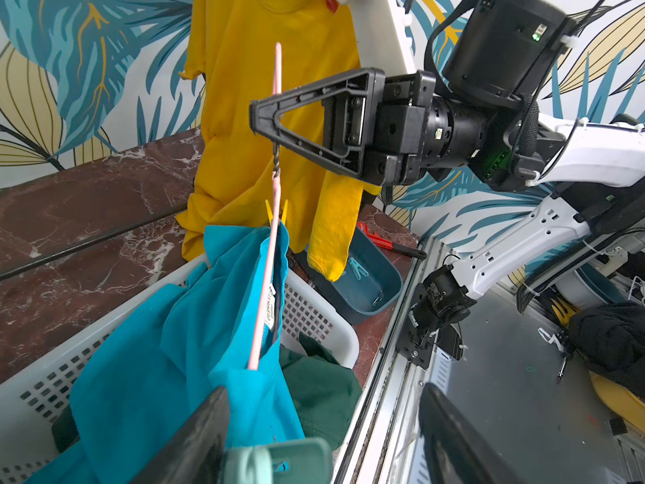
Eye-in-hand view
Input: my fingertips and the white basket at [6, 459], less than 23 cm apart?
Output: Nope
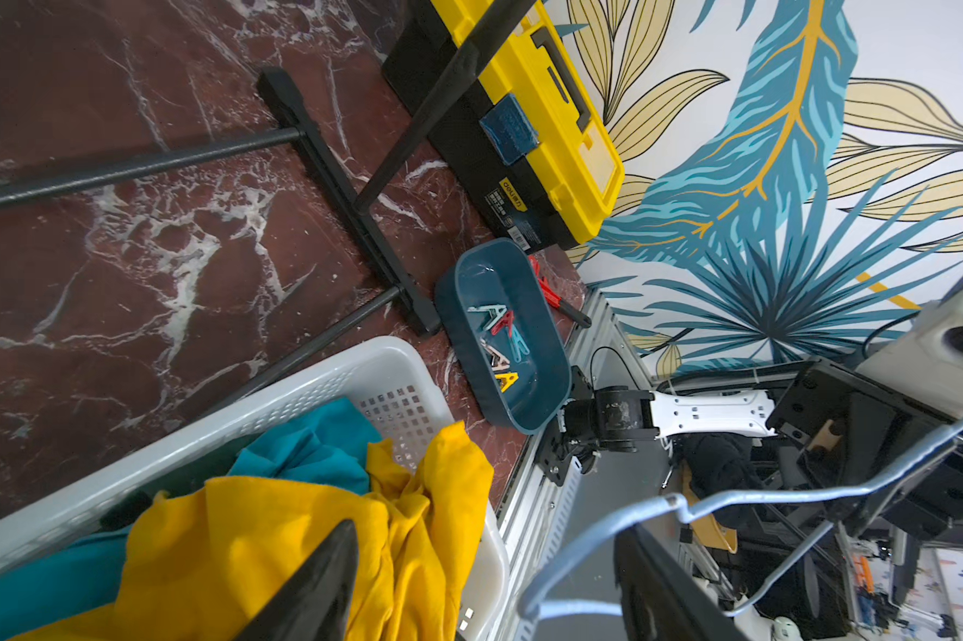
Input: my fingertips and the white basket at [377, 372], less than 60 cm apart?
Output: Yep
